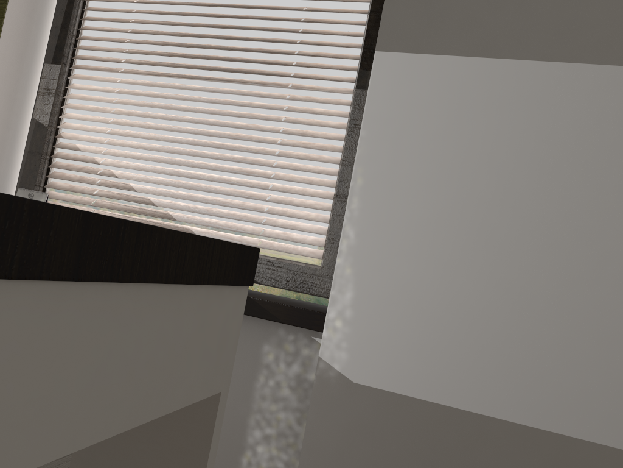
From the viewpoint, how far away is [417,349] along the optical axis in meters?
1.17

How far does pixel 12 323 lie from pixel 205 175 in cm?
137

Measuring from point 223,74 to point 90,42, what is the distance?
2565 mm

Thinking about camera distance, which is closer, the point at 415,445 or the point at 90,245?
the point at 90,245

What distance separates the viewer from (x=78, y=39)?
189cm

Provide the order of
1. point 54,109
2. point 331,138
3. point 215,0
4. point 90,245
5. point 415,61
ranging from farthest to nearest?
point 215,0, point 54,109, point 331,138, point 415,61, point 90,245

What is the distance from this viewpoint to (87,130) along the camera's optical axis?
1.83 metres

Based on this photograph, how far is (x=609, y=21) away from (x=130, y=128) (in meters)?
9.86

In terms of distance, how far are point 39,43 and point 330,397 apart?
1576mm

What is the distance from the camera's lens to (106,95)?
9.75m

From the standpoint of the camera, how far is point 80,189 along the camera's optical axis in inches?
71.7

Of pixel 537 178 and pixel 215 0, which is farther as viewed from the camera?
pixel 215 0

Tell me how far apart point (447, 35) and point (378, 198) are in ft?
1.32

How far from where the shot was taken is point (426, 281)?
1180 mm

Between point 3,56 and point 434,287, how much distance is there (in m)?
1.56

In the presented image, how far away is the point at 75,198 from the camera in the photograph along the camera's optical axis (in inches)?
71.9

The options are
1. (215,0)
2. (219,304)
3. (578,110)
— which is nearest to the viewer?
(219,304)

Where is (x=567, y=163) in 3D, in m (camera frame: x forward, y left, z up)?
(1.13, -0.54, 0.15)

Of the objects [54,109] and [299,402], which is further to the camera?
[54,109]

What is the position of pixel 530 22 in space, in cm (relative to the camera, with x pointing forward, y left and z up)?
(118, -48, 46)

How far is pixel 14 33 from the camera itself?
1777mm

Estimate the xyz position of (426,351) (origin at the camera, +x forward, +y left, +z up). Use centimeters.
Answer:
(117, -25, -25)

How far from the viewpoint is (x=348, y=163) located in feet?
5.03
